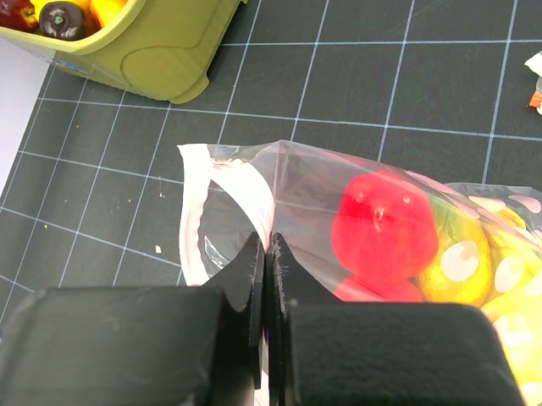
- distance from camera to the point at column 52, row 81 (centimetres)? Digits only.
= 61.9
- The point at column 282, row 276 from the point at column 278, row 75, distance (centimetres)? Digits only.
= 39.3
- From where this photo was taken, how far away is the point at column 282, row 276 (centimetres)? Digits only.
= 9.6
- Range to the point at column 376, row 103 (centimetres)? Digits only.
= 38.3
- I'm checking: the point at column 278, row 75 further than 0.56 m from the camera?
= no
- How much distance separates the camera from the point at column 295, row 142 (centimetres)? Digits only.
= 40.7
